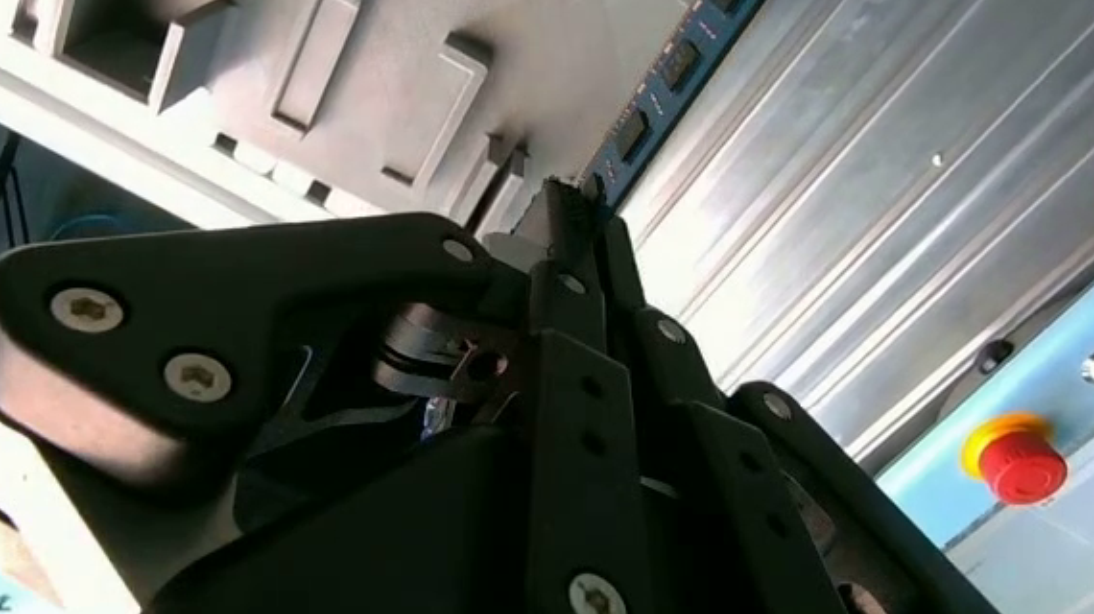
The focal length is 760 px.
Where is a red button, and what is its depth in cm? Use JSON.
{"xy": [1025, 471], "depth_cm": 29.4}
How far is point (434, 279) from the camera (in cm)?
11.0
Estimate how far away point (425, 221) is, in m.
0.121
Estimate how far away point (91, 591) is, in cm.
7.1
